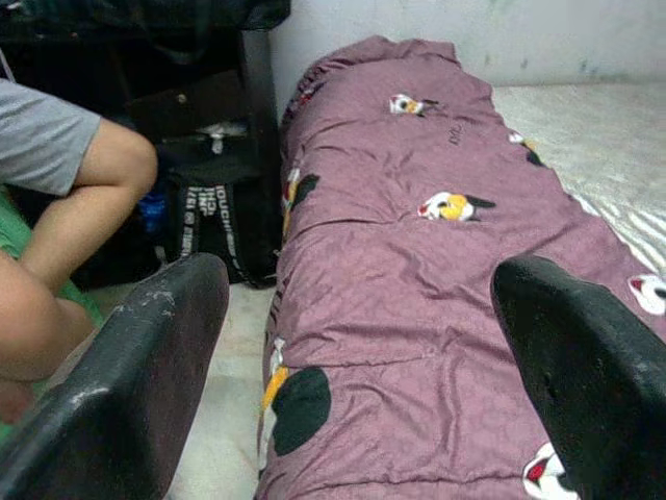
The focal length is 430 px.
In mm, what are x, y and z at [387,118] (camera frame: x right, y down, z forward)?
(129, -313, 1020)

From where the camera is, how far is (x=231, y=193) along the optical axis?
104.6 centimetres

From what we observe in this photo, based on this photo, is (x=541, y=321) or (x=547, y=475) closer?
(x=541, y=321)

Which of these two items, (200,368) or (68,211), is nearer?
(200,368)

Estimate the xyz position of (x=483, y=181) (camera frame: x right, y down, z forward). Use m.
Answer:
(0.279, -0.124, 0.790)

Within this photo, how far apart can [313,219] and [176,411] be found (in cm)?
65.8

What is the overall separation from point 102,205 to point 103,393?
2.810 ft

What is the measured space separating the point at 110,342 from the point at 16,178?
0.877 m

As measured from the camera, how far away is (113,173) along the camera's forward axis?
0.803 metres

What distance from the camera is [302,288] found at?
1.952 ft

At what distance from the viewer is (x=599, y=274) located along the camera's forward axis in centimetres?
56.8

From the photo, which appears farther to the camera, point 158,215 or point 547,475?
point 158,215

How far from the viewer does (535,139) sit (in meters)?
0.996

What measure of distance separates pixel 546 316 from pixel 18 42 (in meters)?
1.191

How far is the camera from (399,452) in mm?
384

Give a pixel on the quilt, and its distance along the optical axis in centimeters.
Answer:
(417, 272), 57.8 centimeters

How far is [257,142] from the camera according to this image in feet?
3.515

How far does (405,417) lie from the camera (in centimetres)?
41.3
